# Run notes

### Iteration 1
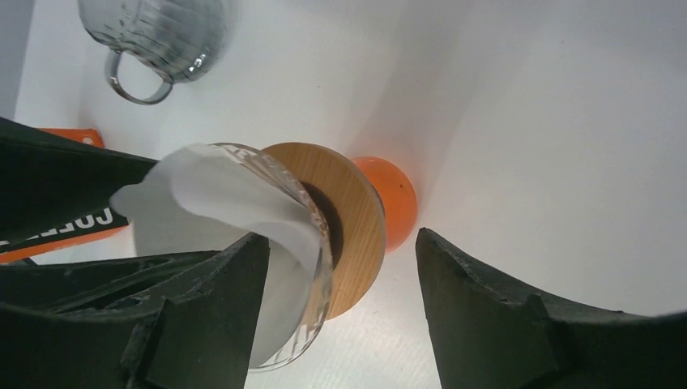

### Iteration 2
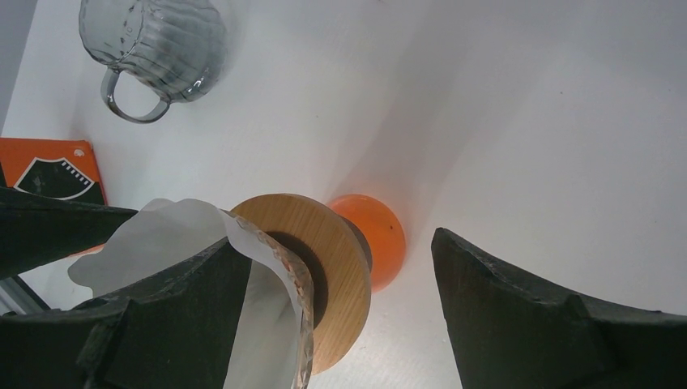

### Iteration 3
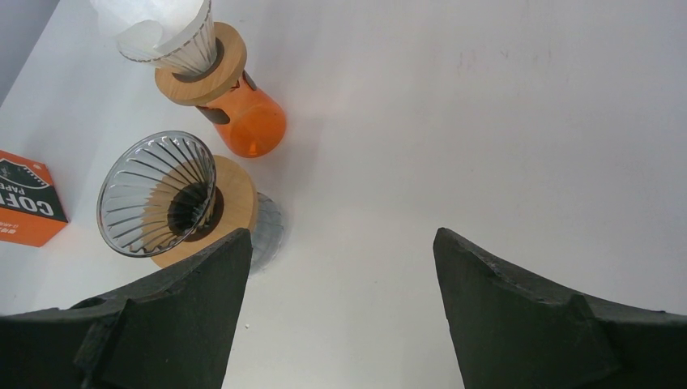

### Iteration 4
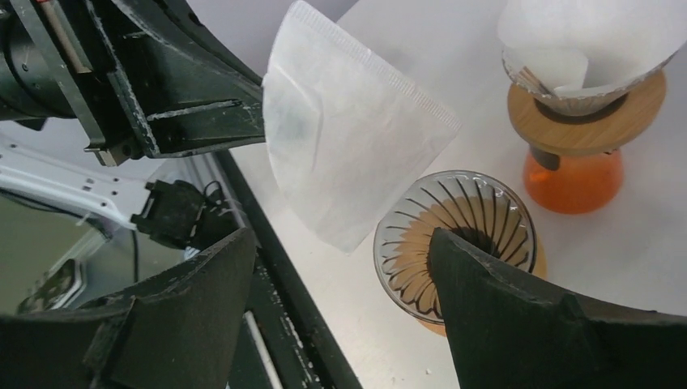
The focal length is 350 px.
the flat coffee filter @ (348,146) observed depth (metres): 0.189
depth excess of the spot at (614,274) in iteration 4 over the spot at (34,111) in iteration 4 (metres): 0.128
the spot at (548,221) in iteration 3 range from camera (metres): 0.360
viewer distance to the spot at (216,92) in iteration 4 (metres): 0.179
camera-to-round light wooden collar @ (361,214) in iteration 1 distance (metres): 0.178
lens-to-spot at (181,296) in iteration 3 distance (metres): 0.084
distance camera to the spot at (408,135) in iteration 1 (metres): 0.303
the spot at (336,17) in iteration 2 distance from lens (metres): 0.320
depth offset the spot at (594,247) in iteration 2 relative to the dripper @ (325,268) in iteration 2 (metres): 0.077
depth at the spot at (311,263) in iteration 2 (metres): 0.180
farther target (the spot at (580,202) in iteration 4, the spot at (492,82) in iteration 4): spot at (492,82) in iteration 4
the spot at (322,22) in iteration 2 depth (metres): 0.325
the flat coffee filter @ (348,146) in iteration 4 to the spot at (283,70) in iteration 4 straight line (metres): 0.051
